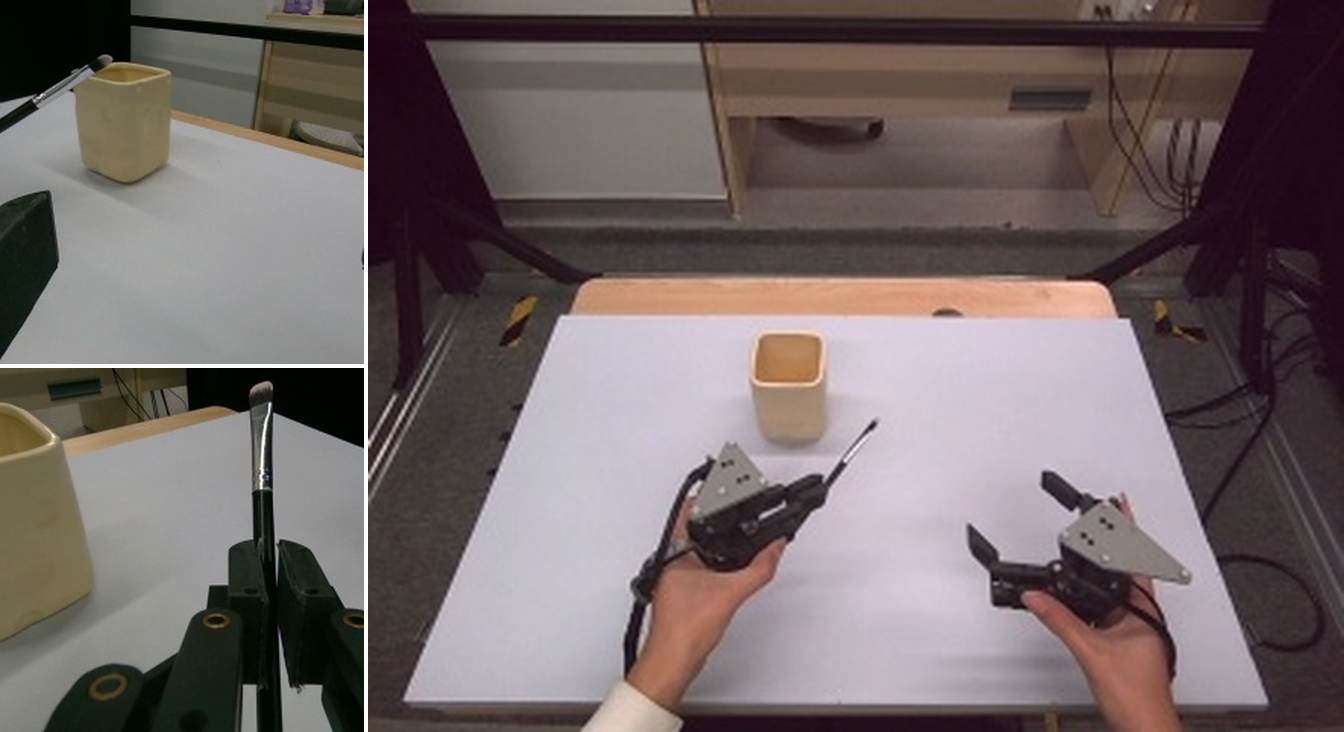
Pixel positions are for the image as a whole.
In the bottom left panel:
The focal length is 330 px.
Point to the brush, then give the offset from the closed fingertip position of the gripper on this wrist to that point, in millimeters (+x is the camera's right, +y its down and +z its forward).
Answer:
(261, 467), offset (-3, -33, -11)

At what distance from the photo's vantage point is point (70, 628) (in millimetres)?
221

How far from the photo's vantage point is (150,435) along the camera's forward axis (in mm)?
496

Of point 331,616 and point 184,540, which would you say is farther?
point 184,540

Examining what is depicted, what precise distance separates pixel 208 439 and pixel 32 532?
0.326 meters

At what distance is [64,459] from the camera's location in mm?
180

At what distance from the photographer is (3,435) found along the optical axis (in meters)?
0.219

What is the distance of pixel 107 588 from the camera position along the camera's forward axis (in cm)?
24.6

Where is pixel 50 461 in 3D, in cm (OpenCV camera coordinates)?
(-6.2, -4.3, 17.1)

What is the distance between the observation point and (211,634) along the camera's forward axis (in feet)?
0.218

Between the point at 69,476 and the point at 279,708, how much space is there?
0.158m

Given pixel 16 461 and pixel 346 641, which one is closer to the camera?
pixel 346 641

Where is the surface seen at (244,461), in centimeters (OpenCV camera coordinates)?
(8.0, -11.2, 40.6)

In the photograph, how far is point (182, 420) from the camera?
552mm

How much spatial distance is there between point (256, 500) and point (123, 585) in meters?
0.170

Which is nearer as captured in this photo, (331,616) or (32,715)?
(331,616)

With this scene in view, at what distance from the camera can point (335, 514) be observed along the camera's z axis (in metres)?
0.318

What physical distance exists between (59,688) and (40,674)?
1.5 centimetres
